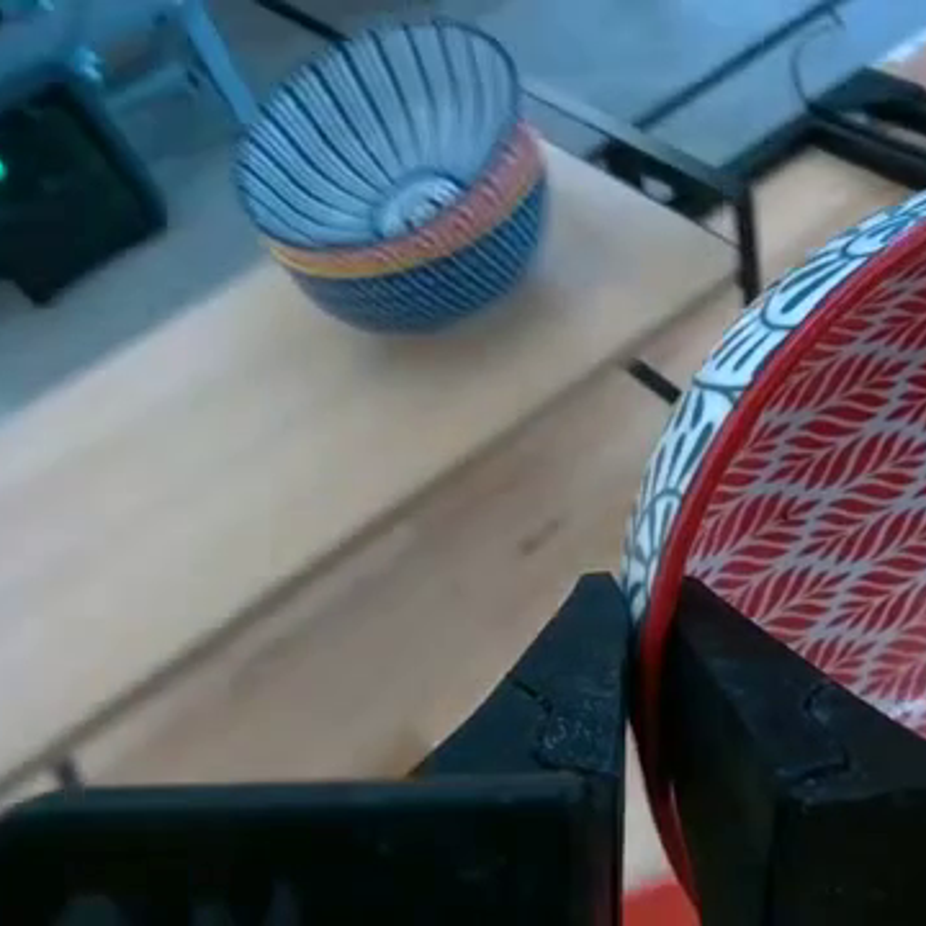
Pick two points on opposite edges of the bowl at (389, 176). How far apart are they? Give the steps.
Actual size ≈ 13.3 cm
Edges: (334, 47), (468, 316)
Apparent size = √((468 − 334)² + (316 − 47)²) = 301 px
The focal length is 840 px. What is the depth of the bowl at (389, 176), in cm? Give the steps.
Depth = focal length × actual size ÷ apparent size = 840 × 13.3 ÷ 301 = 37.1 cm
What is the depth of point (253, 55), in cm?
299.0
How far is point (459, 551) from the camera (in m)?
0.500
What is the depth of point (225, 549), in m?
0.332
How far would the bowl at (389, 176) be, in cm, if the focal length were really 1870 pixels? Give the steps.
Depth = focal length × actual size ÷ apparent size = 1870 × 13.3 ÷ 301 = 82.6 cm
